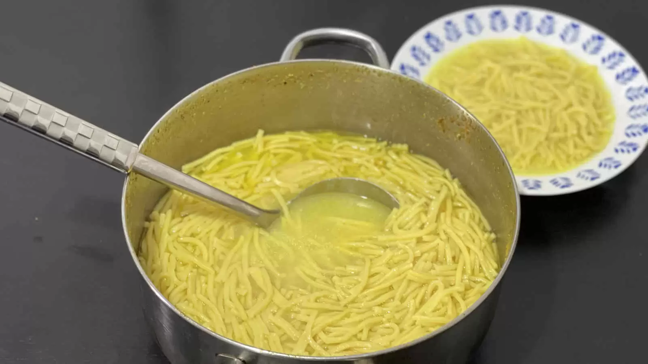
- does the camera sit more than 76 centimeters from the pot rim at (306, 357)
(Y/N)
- N
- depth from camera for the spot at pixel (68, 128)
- 59.0 centimeters
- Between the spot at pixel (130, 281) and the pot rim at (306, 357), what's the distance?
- 23.6 centimeters
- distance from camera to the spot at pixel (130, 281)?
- 72.0 centimeters
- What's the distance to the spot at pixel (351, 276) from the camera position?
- 66.9 centimeters
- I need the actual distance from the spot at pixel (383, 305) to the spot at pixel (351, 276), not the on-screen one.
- 3.4 centimeters
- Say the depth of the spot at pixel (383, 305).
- 65.1 centimeters
